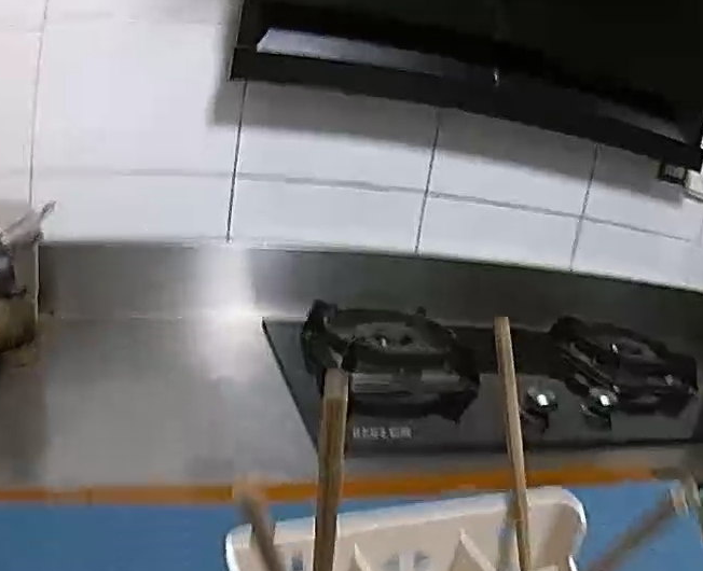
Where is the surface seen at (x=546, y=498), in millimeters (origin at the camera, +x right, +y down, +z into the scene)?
(109, 117, 347)

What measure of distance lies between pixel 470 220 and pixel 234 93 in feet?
1.55

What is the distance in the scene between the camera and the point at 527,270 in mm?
1215

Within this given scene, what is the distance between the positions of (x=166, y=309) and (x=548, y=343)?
2.128 ft

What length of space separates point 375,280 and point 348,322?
207 mm

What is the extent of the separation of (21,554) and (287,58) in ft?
2.56

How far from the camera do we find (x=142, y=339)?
0.95 meters

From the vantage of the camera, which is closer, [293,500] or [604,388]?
[293,500]

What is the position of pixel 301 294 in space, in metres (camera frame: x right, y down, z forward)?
(-0.083, 0.014, 1.117)

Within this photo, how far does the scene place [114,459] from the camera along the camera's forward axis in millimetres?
625

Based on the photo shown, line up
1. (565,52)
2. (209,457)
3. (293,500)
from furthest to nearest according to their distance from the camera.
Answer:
(565,52) > (209,457) > (293,500)

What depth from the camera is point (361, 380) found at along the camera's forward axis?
85.7cm

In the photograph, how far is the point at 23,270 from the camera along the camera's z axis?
84.2 cm

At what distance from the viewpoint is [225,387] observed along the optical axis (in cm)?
82.1

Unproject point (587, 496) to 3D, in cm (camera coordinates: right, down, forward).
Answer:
(22.3, 19.3, 57.6)

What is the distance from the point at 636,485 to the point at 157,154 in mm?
828

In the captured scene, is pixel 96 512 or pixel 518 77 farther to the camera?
pixel 518 77

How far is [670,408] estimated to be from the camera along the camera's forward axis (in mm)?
959

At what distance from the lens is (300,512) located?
0.52 meters

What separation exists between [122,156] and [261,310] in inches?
13.63

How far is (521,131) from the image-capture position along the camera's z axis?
1.16 metres

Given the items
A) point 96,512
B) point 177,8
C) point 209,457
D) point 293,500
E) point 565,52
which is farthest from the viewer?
point 565,52

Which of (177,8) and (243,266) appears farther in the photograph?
(243,266)
